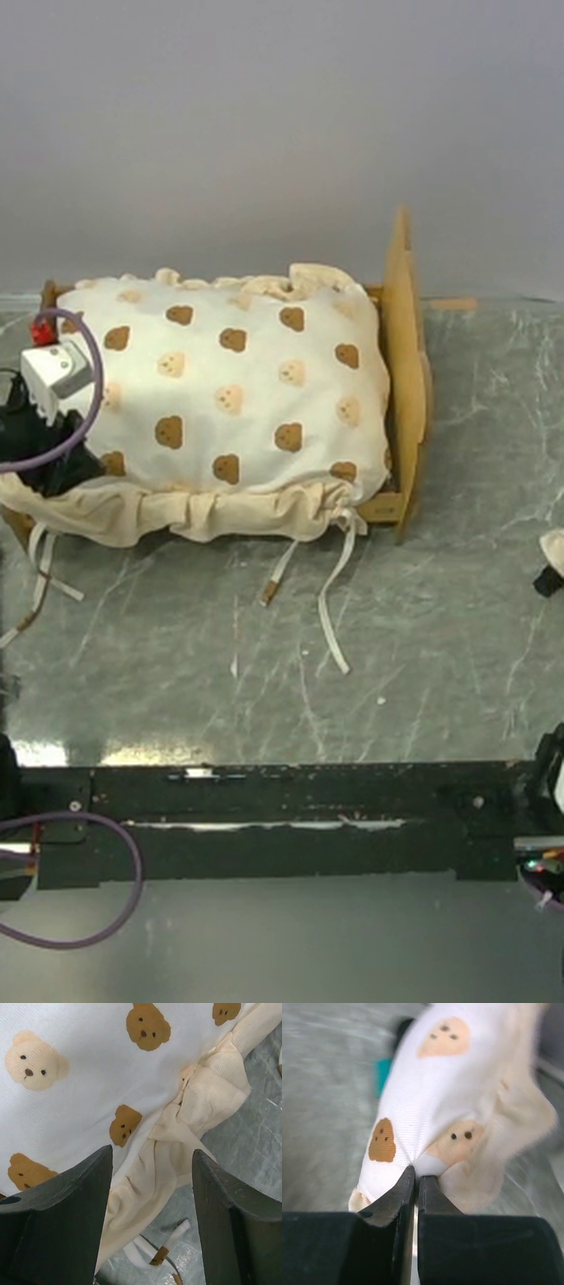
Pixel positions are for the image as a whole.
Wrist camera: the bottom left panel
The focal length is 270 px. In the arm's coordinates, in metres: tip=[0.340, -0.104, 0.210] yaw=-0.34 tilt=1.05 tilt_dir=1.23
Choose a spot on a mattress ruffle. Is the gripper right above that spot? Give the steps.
Mattress ruffle: pixel (211, 1094)
Going straight down, the gripper lands at: (156, 1160)
Gap right in the picture ≈ 0.049 m
Gap up in the picture ≈ 0.059 m
Picture right, in the arm's axes = (cos(yaw), sin(yaw)) = (cos(-0.34), sin(-0.34)) = (0.943, -0.333)
Picture up, in the arm's axes = (-sin(yaw), cos(yaw)) = (0.333, 0.943)
Move = gap right * picture right + gap up * picture up = 0.049 * (0.943, -0.333) + 0.059 * (0.333, 0.943) = (0.066, 0.039) m
Goal = tip + move = (0.340, -0.104) + (0.066, 0.039) = (0.406, -0.065) m
Distance to move = sqrt(0.066^2 + 0.039^2) = 0.077 m
Lined up (within 0.02 m)? 0.077 >= 0.02, so no
